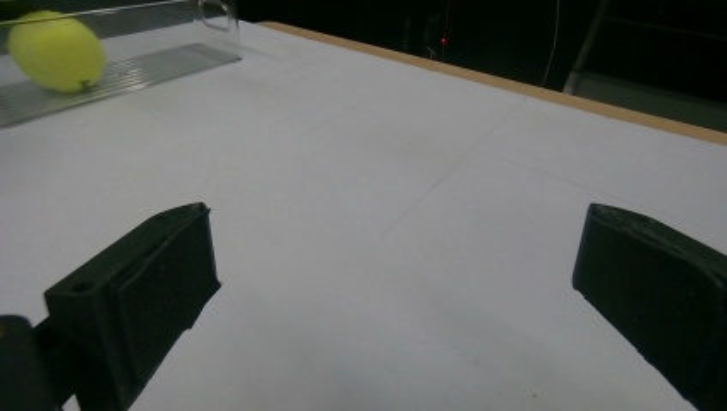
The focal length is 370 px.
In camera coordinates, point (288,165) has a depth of 268 mm.
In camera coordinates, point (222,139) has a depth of 293 mm.
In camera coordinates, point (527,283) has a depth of 190 mm.
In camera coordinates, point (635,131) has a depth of 340 mm.
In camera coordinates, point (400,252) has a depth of 203 mm.
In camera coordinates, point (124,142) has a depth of 283 mm.
